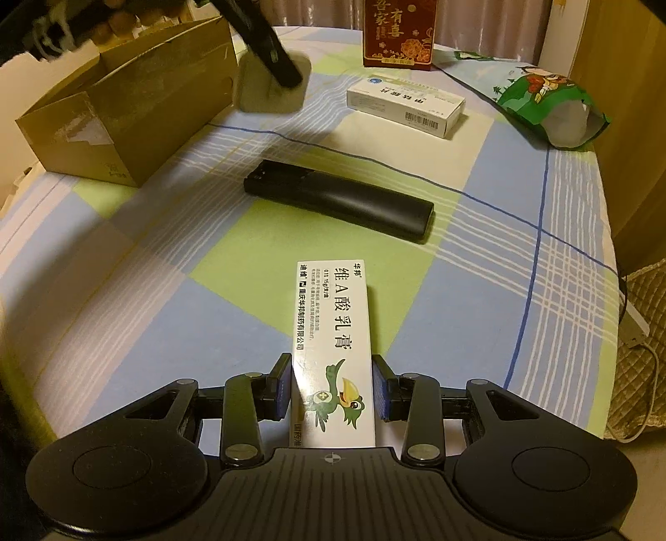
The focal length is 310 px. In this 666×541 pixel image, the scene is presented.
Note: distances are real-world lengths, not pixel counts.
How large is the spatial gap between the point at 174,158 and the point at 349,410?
0.313 meters

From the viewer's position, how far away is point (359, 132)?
285 millimetres

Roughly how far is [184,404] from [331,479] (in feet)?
0.143

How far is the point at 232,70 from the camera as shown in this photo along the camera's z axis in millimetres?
319

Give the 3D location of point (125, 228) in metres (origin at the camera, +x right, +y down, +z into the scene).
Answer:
(-0.192, -0.056, 0.240)

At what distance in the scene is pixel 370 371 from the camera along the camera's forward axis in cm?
12.6

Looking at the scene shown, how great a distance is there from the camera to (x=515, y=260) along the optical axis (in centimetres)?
20.1

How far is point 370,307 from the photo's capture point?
19.0 centimetres

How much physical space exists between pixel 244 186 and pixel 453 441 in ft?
0.773

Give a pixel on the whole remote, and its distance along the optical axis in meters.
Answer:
(339,200), 0.223 meters

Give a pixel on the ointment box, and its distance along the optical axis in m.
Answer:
(333, 353), 0.131 m

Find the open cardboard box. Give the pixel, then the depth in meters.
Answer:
(125, 112), 0.213 meters

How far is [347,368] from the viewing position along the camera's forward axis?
12.7 centimetres

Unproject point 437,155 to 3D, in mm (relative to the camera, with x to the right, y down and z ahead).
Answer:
(99, -125, 263)

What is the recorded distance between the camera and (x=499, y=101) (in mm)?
302

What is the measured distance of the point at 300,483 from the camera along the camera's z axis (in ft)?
0.164

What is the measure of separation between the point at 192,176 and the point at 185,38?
6.58 inches

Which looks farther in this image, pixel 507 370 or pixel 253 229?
pixel 253 229

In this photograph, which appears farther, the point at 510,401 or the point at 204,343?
the point at 204,343

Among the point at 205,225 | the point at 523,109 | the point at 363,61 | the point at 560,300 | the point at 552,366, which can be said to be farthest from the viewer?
the point at 363,61
